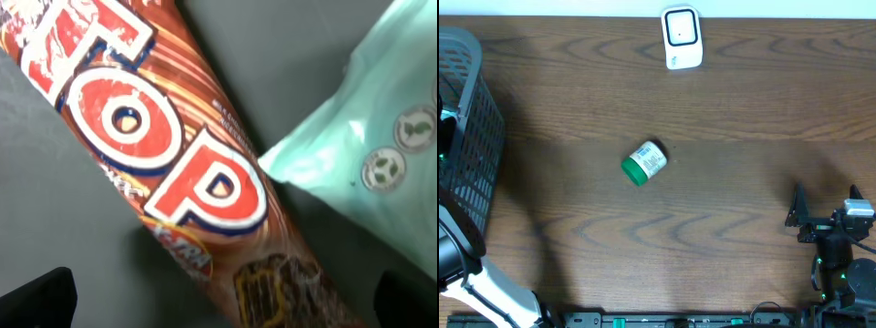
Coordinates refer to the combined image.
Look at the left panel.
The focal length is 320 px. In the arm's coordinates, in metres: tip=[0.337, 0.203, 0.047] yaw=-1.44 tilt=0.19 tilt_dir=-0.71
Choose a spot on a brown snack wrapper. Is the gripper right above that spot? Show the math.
Brown snack wrapper: pixel (154, 165)
Where the gripper would land: (215, 265)
Error right in the image: about -0.018 m
Error up in the image: about 0.036 m
Image right, in the arm's axes = (cos(yaw), sin(yaw)) = (cos(-1.44), sin(-1.44)) = (0.130, -0.991)
Image up, in the arm's axes = (-sin(yaw), cos(yaw)) = (0.991, 0.130)
Move = error right * image right + error up * image up = -0.018 * (0.130, -0.991) + 0.036 * (0.991, 0.130) = (0.033, 0.023) m
Target = tip + move = (0.337, 0.203) + (0.033, 0.023) = (0.370, 0.226) m
Distance to move = sqrt(0.033^2 + 0.023^2) = 0.040 m
Lined up (within 0.02 m)? 0.040 >= 0.02, so no
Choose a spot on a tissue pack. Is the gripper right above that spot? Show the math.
Tissue pack: pixel (434, 165)
Where the gripper would land: (215, 265)
Error right in the image: about 0.069 m
Error up in the image: about 0.034 m
Image right, in the arm's axes = (cos(yaw), sin(yaw)) = (cos(-1.44), sin(-1.44)) = (0.130, -0.991)
Image up, in the arm's axes = (-sin(yaw), cos(yaw)) = (0.991, 0.130)
Move = error right * image right + error up * image up = 0.069 * (0.130, -0.991) + 0.034 * (0.991, 0.130) = (0.043, -0.064) m
Target = tip + move = (0.337, 0.203) + (0.043, -0.064) = (0.380, 0.139) m
Distance to move = sqrt(0.043^2 + (-0.064)^2) = 0.077 m
Lined up (within 0.02 m)? 0.077 >= 0.02, so no
